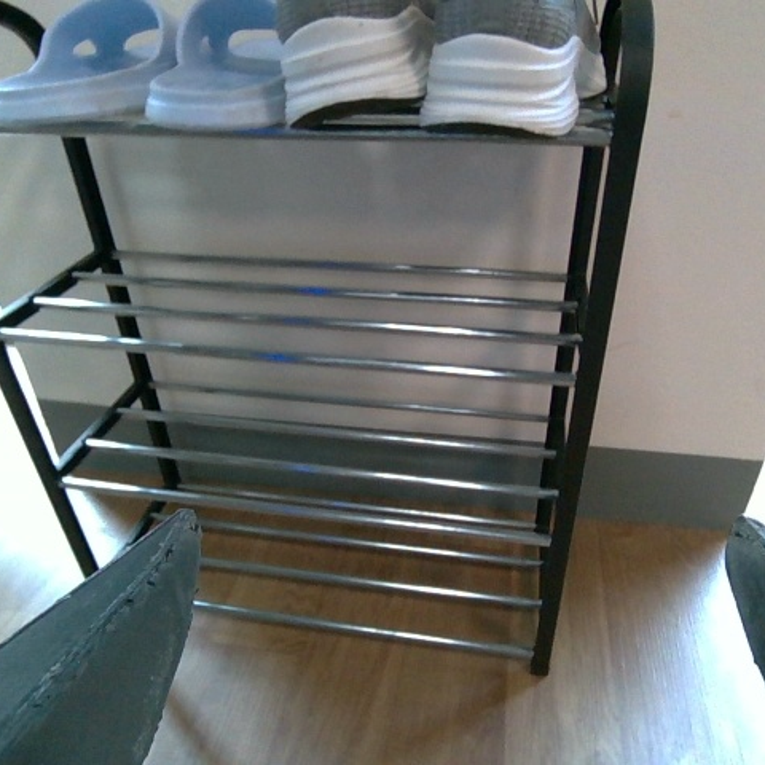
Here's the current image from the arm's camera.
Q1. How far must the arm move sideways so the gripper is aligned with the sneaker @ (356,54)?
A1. 4.2cm to the left

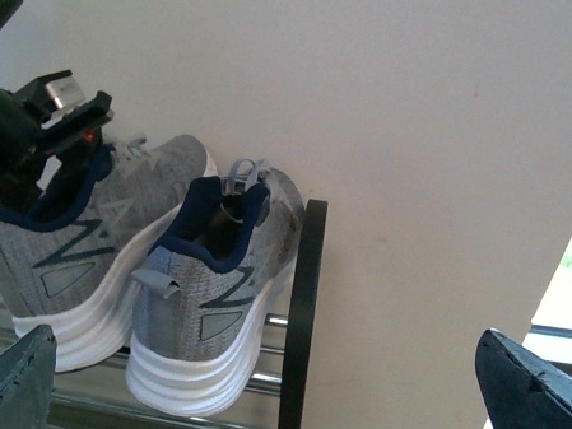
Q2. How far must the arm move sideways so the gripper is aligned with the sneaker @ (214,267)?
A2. 1.4cm to the left

